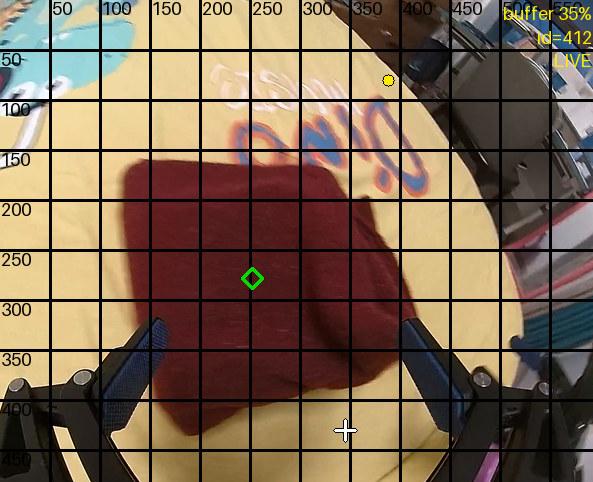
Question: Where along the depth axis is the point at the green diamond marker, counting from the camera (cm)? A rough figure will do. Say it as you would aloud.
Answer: twenty-one centimetres

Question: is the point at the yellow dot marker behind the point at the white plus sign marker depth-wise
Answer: yes

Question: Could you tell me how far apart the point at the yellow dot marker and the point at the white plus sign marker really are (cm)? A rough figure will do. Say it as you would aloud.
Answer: seventy-three centimetres

